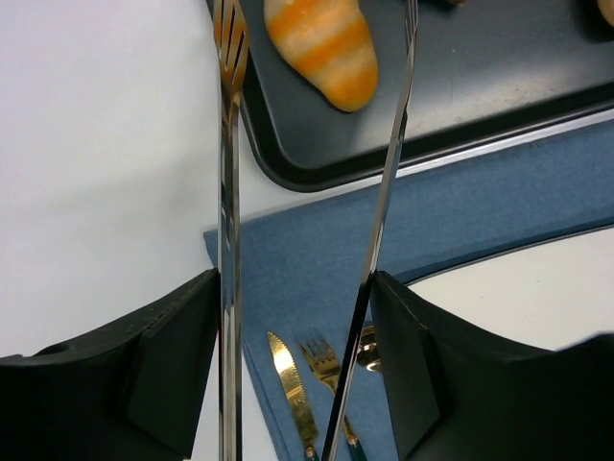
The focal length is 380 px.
**how far away is the point at x=504, y=145 from the camera in this shot**
25.7 centimeters

**Tell me how far into the scene the blue mat @ x=460, y=221 sits, measured from the camera.**
27.4 centimeters

**Under 12 centimeters from the camera, the point at x=76, y=430? True or false?**
True

**How far away from the viewer does the point at x=82, y=250 sit?**
30.1 centimeters

**Determine whether the point at x=82, y=243 is located at a distance greater than 70 centimeters from the camera. True or false?**
False

**Camera-wise, the point at x=402, y=383 or the black tray @ x=460, y=106, which is closer?**
The point at x=402, y=383

